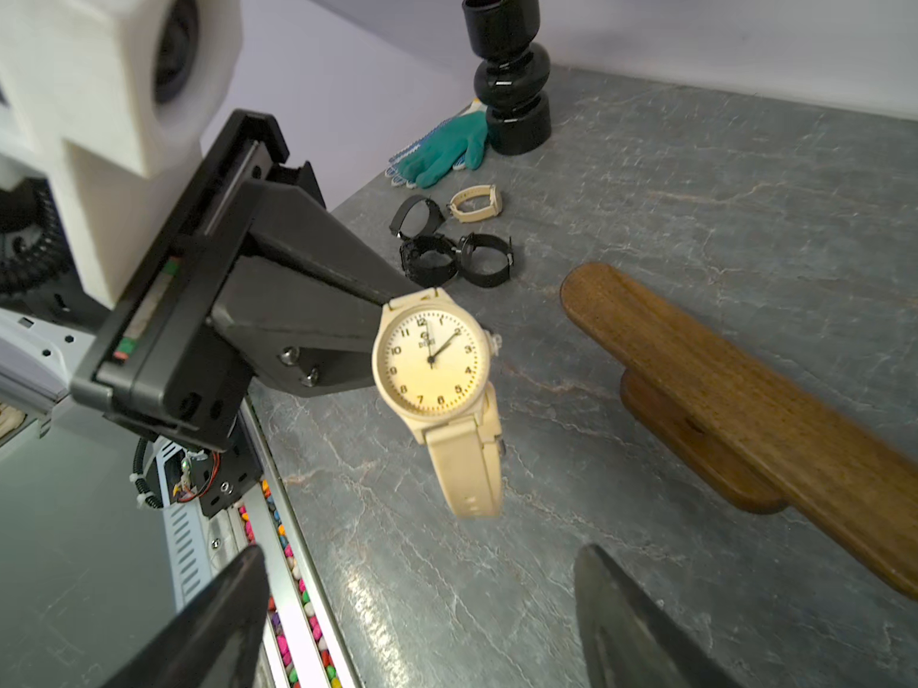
Rotating the picture 90 degrees counterclockwise, which would sit farther right, the strap at (475, 242) or the cream watch at (435, 350)?
A. the strap
B. the cream watch
-> B. the cream watch
Of the statements the strap at (475, 242) is nearer or the cream watch at (435, 350) is nearer, regarding closeness to the lens, which one holds?
A. the cream watch is nearer
B. the strap is nearer
-> A. the cream watch is nearer
